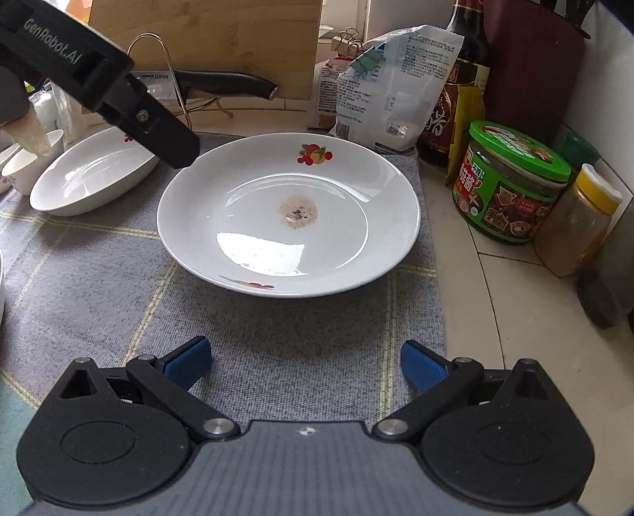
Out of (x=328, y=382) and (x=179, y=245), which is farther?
(x=179, y=245)

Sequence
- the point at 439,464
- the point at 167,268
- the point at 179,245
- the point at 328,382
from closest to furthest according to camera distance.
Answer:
1. the point at 439,464
2. the point at 328,382
3. the point at 179,245
4. the point at 167,268

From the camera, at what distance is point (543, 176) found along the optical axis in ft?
0.525

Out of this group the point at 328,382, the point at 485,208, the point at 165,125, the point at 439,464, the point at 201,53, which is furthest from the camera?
the point at 201,53

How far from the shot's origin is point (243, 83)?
0.257 meters

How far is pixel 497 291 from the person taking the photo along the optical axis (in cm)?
18.6

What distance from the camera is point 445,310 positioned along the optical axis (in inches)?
6.87

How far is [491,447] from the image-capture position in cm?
4.2

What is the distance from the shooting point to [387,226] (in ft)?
0.625

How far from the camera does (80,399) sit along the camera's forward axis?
0.052 meters

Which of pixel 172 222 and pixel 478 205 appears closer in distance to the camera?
pixel 172 222

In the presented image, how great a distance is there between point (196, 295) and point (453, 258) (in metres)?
0.186

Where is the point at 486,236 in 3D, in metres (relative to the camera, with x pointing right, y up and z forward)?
(0.159, 0.030, 0.225)

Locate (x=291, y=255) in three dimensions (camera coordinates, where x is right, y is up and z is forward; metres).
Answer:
(-0.011, 0.010, 0.188)

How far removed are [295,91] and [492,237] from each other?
250mm

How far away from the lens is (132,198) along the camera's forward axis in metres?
0.239

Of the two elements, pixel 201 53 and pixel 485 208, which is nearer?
pixel 485 208

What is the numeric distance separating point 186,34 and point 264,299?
330mm

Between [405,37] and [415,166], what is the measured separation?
0.443 ft

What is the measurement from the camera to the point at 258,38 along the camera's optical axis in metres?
0.245

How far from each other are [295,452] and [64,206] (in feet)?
0.866

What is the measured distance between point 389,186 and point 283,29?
21.8 cm

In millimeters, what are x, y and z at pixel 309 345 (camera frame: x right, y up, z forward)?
(1, -40, 155)
